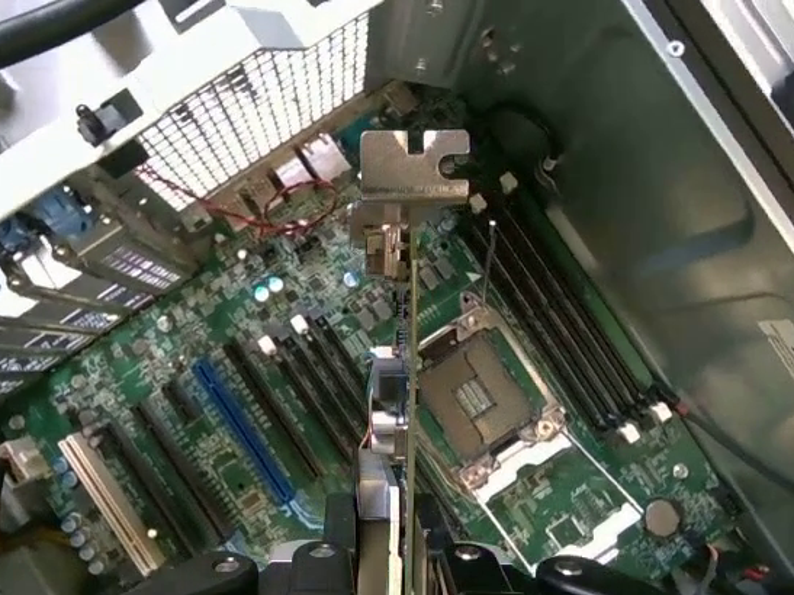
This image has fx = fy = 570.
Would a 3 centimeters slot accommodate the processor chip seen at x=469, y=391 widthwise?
No.

